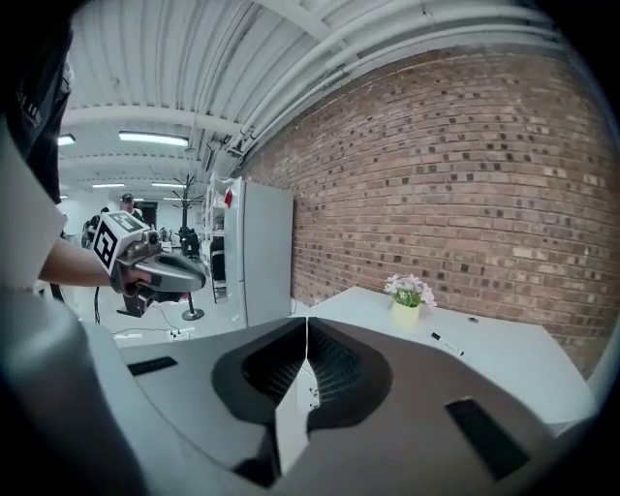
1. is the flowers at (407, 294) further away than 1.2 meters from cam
no
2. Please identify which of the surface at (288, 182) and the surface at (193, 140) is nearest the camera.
the surface at (288, 182)
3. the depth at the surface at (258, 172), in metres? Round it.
approximately 2.3 meters
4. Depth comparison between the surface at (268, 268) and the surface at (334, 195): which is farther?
the surface at (268, 268)
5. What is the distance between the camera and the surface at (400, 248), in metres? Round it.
approximately 0.8 meters
